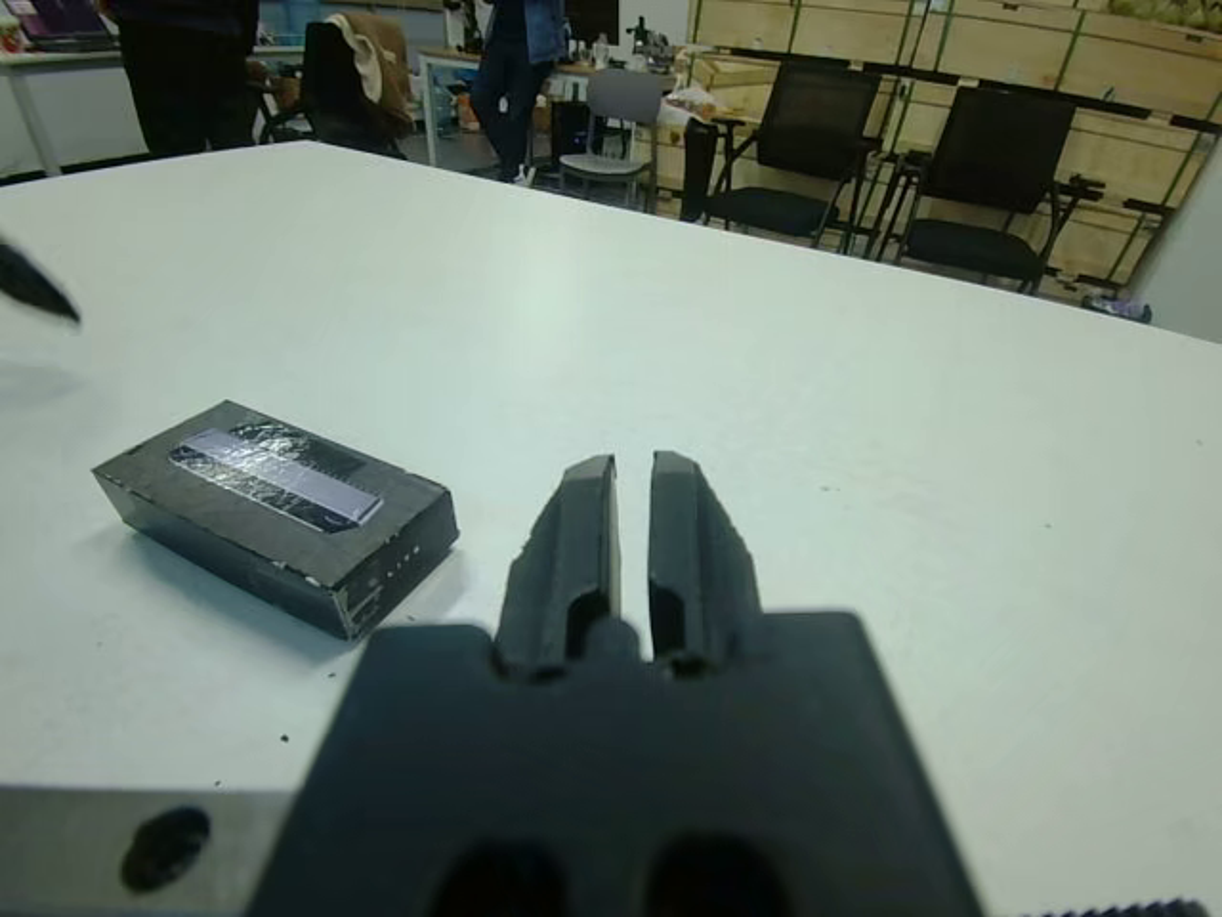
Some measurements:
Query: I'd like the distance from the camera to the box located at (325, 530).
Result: 188 mm
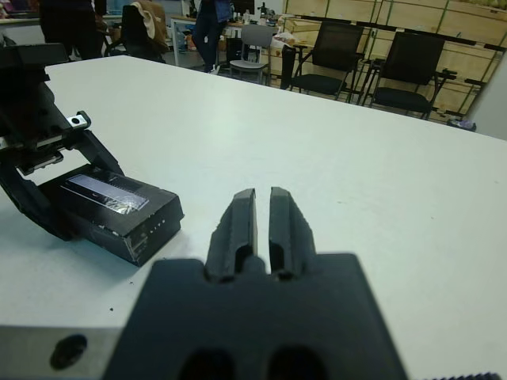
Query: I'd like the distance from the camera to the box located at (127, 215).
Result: 172 mm
